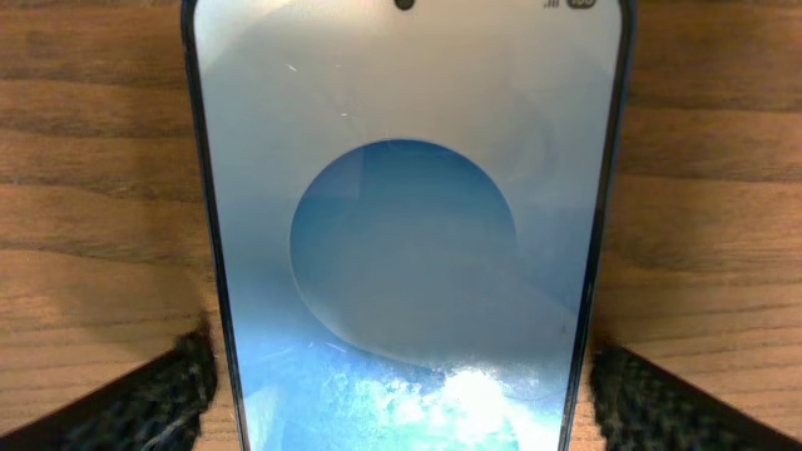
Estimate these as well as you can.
> Break down the path from the hand to the phone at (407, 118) into its three gripper-frame parts. I need it in centimeters. Count right and up and forward as positive.
(0.2, 5.8, 0.2)
